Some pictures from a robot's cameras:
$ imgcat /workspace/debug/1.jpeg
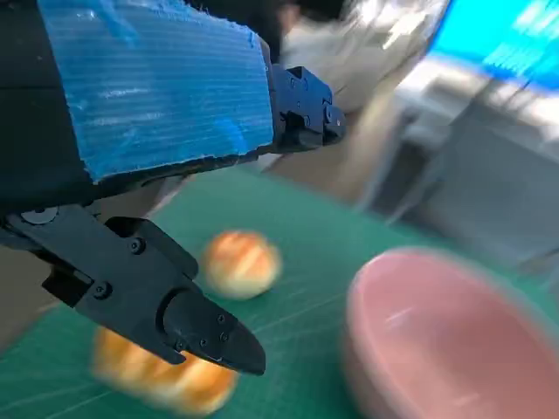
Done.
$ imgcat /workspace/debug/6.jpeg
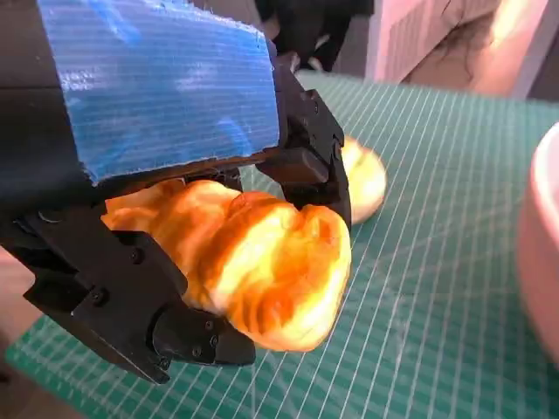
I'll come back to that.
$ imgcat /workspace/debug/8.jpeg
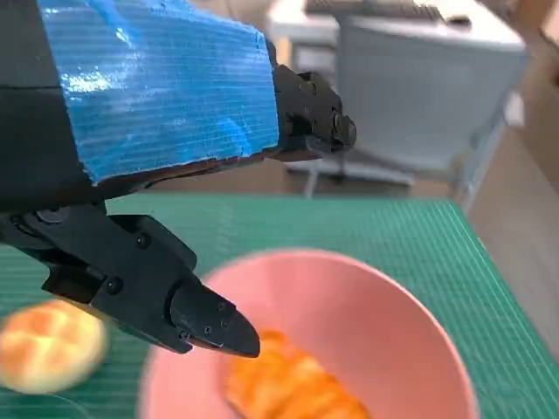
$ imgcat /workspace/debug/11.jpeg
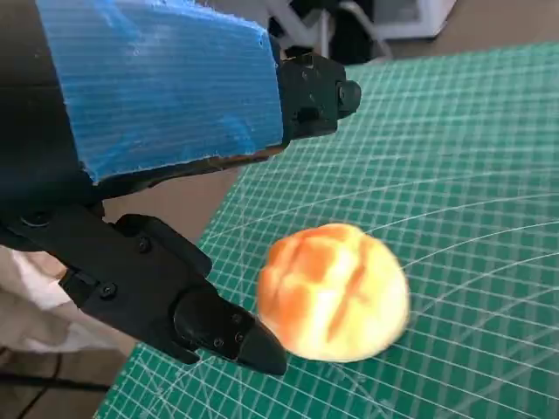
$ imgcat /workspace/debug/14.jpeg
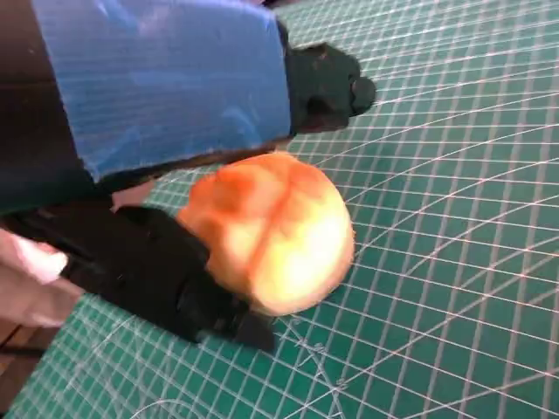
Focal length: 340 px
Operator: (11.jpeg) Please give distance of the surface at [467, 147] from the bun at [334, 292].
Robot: 14.6 centimetres
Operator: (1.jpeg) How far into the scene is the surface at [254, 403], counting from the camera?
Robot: 27.8 centimetres
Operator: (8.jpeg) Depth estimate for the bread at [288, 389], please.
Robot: 24.1 centimetres
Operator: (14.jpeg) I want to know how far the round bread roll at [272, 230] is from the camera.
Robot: 12.7 centimetres
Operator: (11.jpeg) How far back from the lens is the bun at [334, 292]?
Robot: 15.6 centimetres
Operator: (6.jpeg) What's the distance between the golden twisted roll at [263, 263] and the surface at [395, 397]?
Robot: 11.3 centimetres
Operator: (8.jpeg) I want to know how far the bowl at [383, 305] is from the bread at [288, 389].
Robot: 9.9 centimetres
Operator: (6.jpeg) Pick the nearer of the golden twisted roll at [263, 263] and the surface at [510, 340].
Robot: the golden twisted roll at [263, 263]
